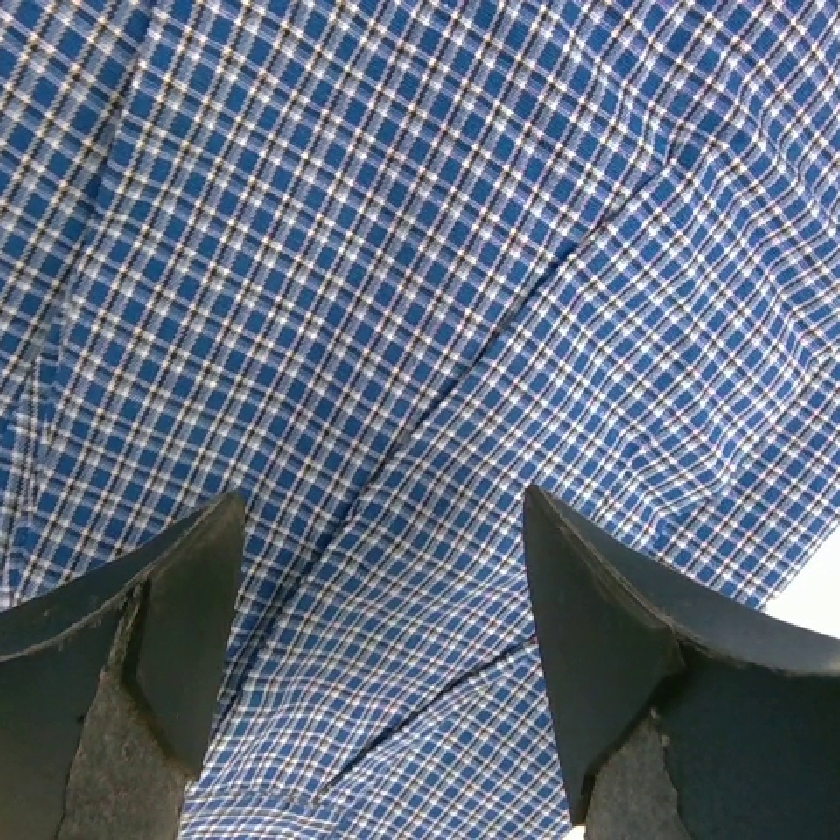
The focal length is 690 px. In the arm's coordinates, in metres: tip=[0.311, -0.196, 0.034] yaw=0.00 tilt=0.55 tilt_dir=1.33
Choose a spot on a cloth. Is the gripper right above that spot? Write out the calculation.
Cloth: at (375, 266)
Going straight down, the gripper lands at: (371, 480)
Offset right in the picture ≈ 0.002 m
Offset up in the picture ≈ 0.050 m
Picture right, in the arm's axes = (cos(yaw), sin(yaw)) = (cos(0.00), sin(0.00)) = (1.000, 0.000)
Picture up, in the arm's axes = (-sin(yaw), cos(yaw)) = (0.000, 1.000)
Move = offset right × picture right + offset up × picture up = 0.002 × (1.000, 0.000) + 0.050 × (0.000, 1.000) = (0.002, 0.050) m
Target = tip + move = (0.311, -0.196) + (0.002, 0.050) = (0.313, -0.146) m
Distance to move = √(0.002² + 0.050²) = 0.050 m
Lined up (within 0.02 m)? 0.050 ≥ 0.02, so no
